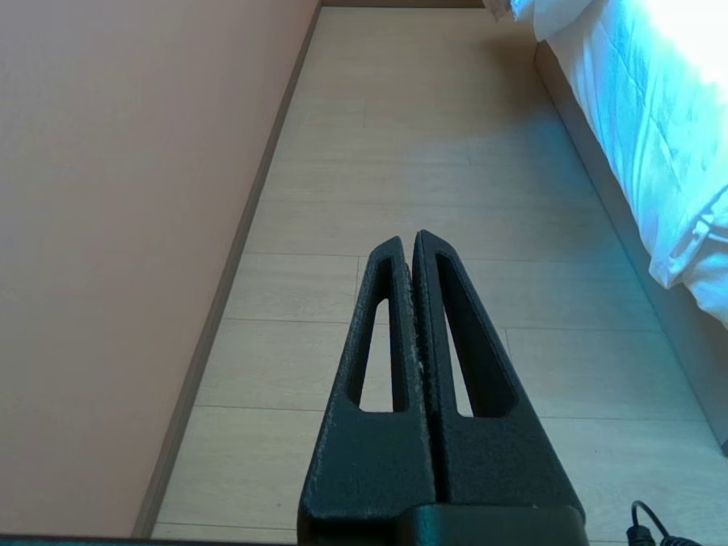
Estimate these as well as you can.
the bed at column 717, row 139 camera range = 21.8 inches.
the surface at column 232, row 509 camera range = 30.3 inches.
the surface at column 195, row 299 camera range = 36.0 inches.
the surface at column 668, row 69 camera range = 26.4 inches.
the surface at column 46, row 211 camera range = 20.1 inches.
